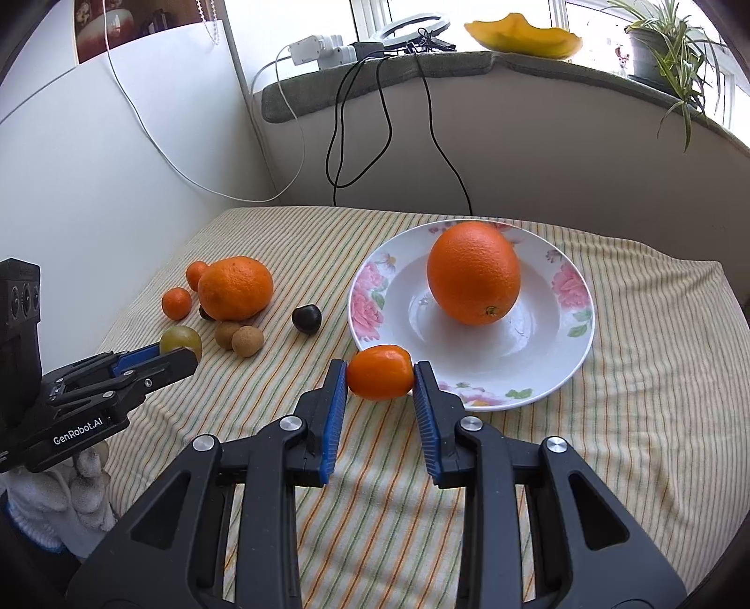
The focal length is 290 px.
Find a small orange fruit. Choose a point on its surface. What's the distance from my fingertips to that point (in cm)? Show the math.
Where the fingertips would meet: pixel (379, 375), depth: about 12.9 cm
Small orange fruit: pixel (381, 373), depth: about 11.0 cm
Ahead = object depth - fingertip depth = 11.0 - 12.9 = -1.9 cm
Right of the fingertips: about 0.1 cm
Down from the fingertips: about -0.6 cm
Distance = sqrt(ahead^2 + right^2 + down^2) = sqrt((-1.9)^2 + 0.1^2 + (-0.6)^2) = 2.0 cm
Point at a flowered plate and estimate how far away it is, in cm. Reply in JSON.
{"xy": [570, 291], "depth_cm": 18.2}
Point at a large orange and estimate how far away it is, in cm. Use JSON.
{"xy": [474, 274], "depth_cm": 16.7}
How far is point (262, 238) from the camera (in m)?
0.36
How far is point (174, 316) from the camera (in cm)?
27.1
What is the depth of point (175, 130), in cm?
33.9
